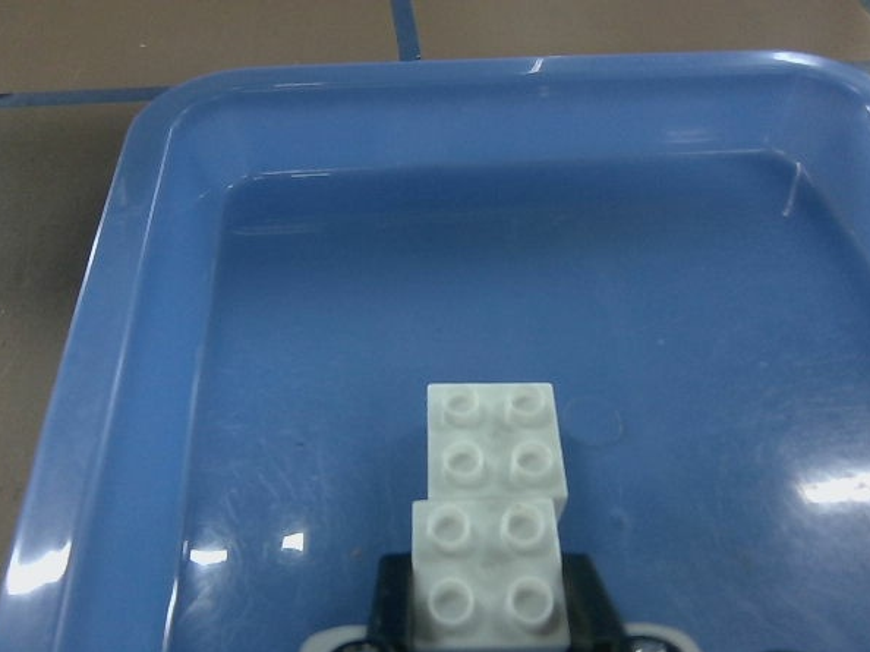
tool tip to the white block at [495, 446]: 1.4 in.
